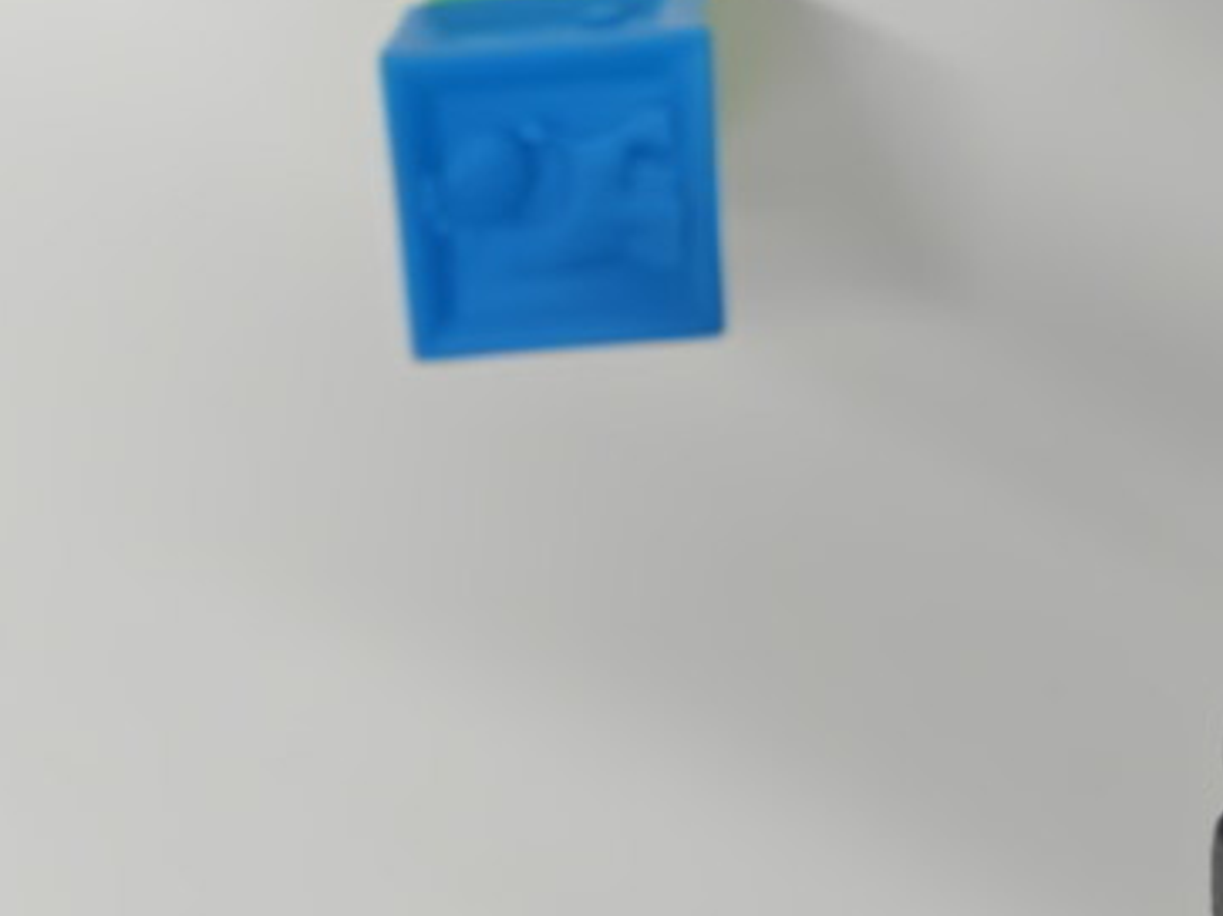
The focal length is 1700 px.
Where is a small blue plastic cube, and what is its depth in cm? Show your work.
Pixel: (550, 112)
Edges: (398, 182), (711, 156)
Apparent size = √((711 − 398)² + (182 − 156)²) = 314 px
Real size ≈ 5.2 cm
Depth = focal length × real size / apparent size = 1700 × 5.2 / 314 = 28.2 cm
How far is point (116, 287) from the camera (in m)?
0.396
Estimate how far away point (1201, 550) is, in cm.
41.3
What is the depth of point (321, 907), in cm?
44.3
